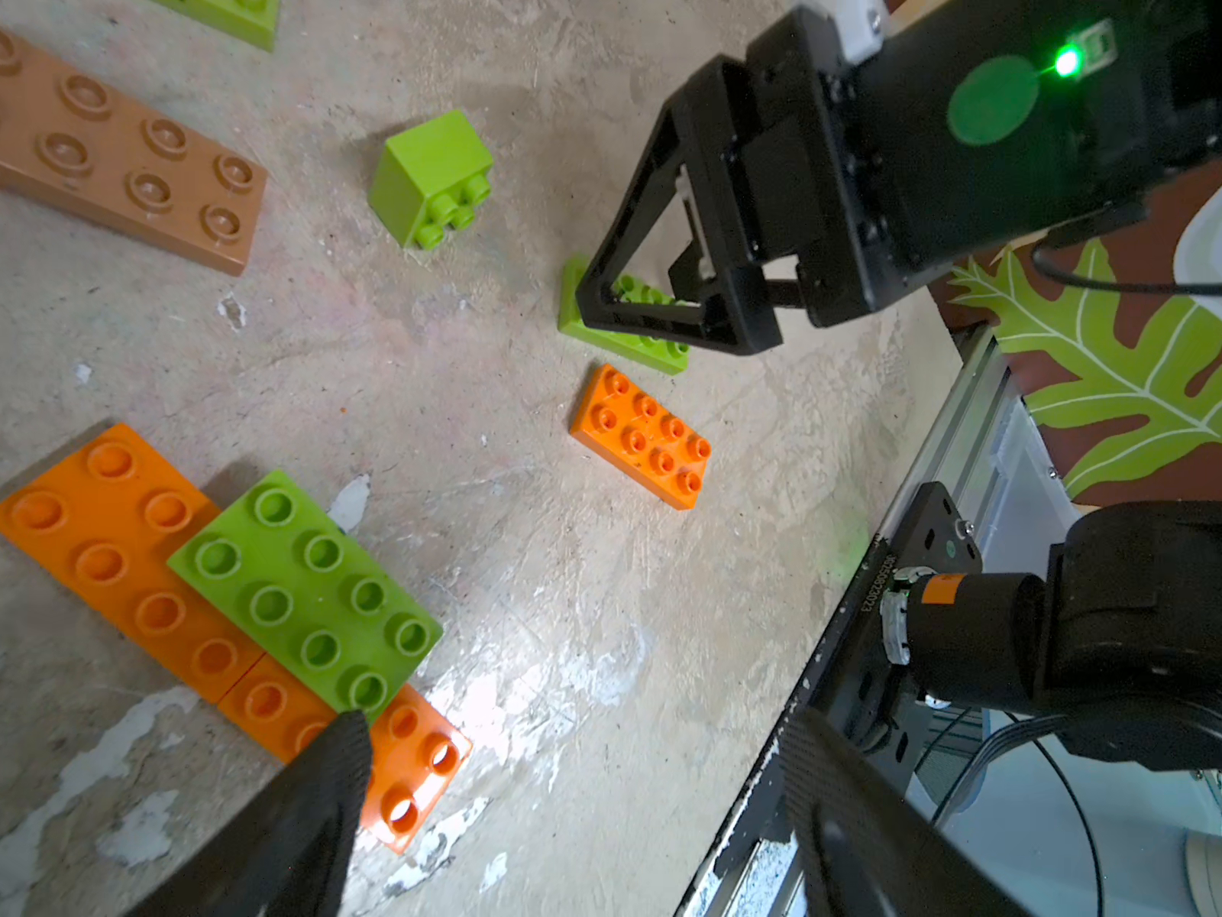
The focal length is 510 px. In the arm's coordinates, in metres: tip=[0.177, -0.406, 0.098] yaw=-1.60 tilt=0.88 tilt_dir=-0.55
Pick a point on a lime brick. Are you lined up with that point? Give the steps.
Lime brick: at (286, 575)
Spot straight below the gripper: (444, 681)
Gap right in the picture ≈ -0.050 m
Gap up in the picture ≈ 0.030 m
Picture right, in the arm's axes = (cos(yaw), sin(yaw)) = (cos(-1.60), sin(-1.60)) = (-0.029, -1.000)
Picture up, in the arm's axes = (-sin(yaw), cos(yaw)) = (1.000, -0.029)
Move = gap right × picture right + gap up × picture up = -0.050 × (-0.029, -1.000) + 0.030 × (1.000, -0.029) = (0.031, 0.049) m
Goal = tip + move = (0.177, -0.406) + (0.031, 0.049) = (0.208, -0.357) m
Distance to move = √(0.031² + 0.049²) = 0.058 m
Lined up (within 0.02 m)? 0.058 ≥ 0.02, so no
